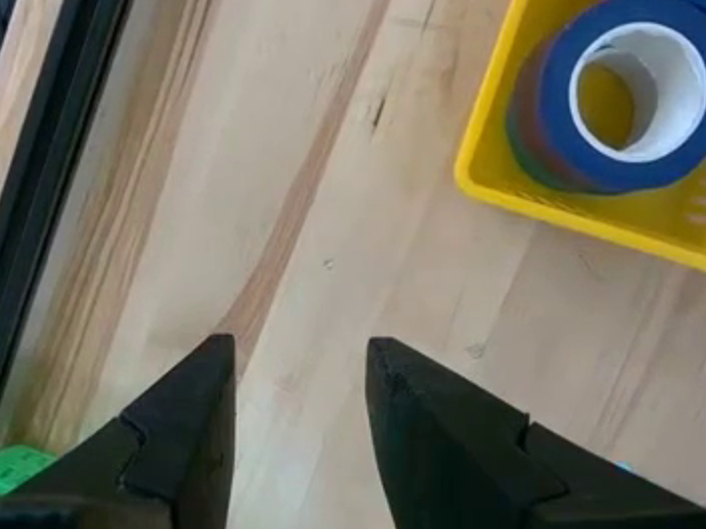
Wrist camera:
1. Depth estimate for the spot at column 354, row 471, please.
~28.0 centimeters
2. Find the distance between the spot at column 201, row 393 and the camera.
~8.0 centimeters
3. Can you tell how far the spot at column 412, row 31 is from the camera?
~26.0 centimeters
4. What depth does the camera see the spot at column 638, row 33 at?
~21.8 centimeters
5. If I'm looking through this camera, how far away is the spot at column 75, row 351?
~26.1 centimeters
